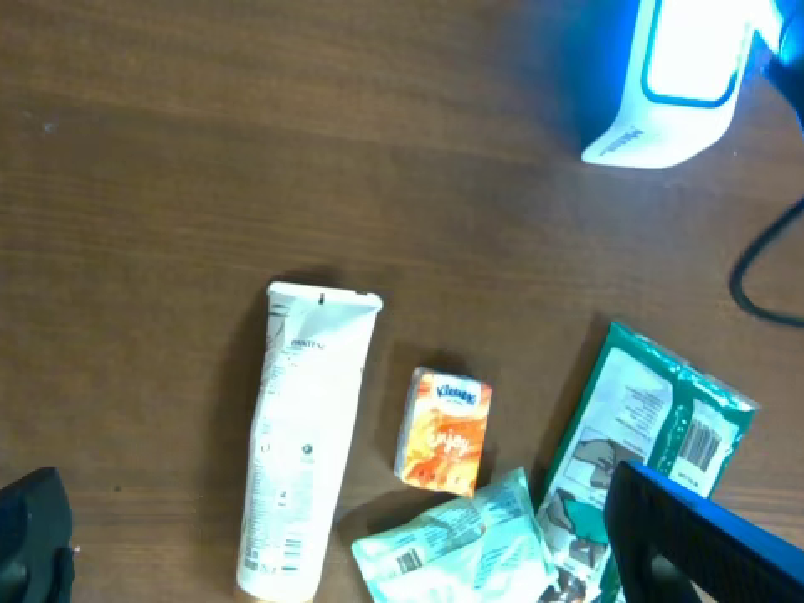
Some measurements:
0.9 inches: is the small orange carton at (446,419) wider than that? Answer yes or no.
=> yes
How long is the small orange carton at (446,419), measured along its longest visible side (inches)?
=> ~3.0 inches
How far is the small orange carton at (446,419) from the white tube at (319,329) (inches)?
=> ~4.1 inches
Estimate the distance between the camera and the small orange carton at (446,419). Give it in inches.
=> ~14.0 inches
